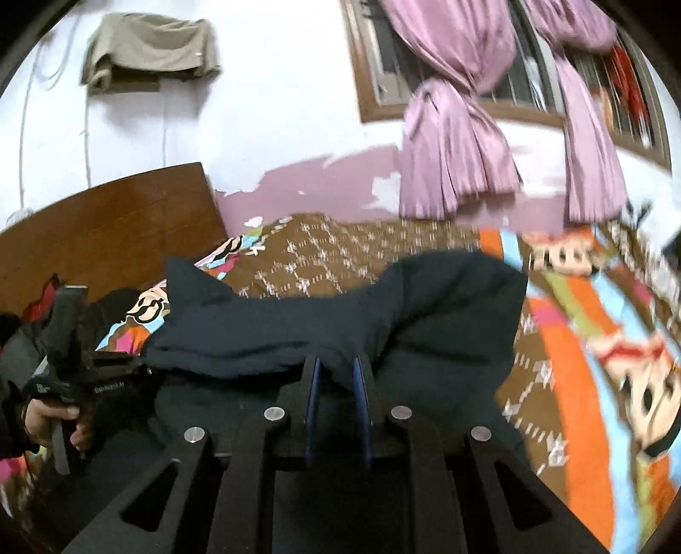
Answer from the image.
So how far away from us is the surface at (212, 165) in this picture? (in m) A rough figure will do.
about 1.20 m
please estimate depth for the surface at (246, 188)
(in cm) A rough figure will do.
about 122 cm
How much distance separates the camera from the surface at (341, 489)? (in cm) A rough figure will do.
about 11 cm
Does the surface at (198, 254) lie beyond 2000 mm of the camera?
no
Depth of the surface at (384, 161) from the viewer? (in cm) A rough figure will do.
about 96 cm
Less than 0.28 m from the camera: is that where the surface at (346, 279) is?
no
